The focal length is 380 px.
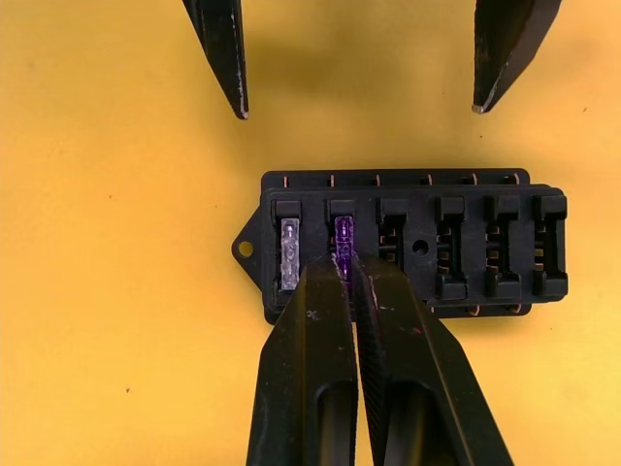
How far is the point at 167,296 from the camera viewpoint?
0.13 metres

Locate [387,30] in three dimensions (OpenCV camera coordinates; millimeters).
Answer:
(28, -74, 138)

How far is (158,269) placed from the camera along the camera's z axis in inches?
5.00

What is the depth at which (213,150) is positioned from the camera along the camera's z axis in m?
0.13

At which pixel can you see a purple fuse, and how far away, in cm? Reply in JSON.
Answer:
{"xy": [343, 233], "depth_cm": 10.8}

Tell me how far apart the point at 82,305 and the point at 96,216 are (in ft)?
0.10

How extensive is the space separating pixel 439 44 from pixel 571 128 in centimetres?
5.8

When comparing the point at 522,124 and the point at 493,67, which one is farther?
the point at 522,124

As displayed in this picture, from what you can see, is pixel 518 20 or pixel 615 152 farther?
pixel 615 152

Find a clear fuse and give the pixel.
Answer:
(290, 252)

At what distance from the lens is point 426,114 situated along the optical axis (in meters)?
0.14

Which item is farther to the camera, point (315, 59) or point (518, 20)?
point (315, 59)

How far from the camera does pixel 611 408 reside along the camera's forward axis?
0.14m

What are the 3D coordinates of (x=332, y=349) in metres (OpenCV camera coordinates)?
(0.004, 0.019, 0.062)

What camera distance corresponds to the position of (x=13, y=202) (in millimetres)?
125

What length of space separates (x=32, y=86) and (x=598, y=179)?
20.5cm

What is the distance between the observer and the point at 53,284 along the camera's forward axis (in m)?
0.12

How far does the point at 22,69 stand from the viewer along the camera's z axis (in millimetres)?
127
